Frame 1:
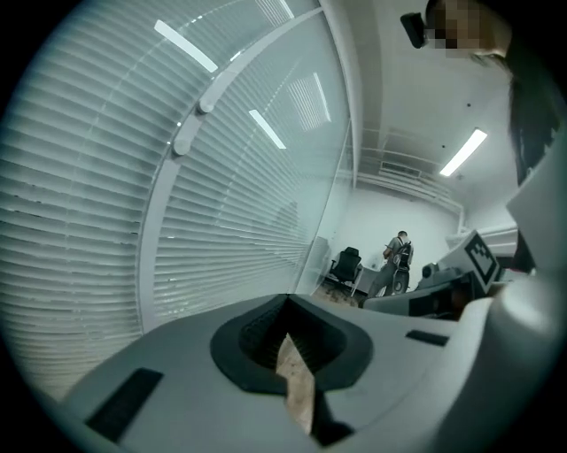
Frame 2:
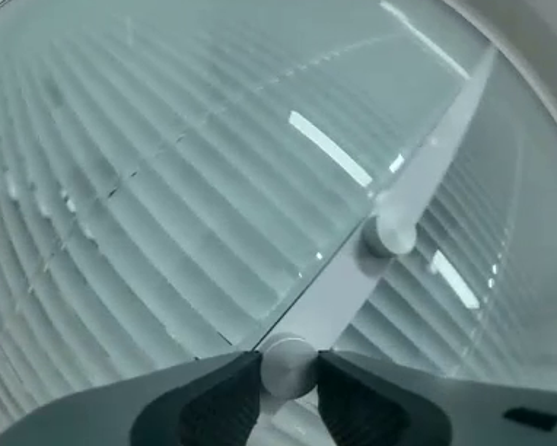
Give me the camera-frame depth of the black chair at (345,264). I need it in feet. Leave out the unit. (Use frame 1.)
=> 10
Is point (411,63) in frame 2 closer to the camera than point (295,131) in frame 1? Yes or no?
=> yes
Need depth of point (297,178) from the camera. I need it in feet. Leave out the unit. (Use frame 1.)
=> 2
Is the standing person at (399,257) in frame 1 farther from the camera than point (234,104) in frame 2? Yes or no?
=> yes
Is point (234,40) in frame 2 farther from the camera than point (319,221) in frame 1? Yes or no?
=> no
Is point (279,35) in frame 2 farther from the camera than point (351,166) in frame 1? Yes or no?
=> no
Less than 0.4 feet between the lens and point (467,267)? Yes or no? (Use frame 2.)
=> no
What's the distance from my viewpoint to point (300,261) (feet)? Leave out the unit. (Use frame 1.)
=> 4
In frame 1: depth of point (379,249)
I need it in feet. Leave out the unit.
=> 10
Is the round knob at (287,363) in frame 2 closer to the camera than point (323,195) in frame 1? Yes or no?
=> yes
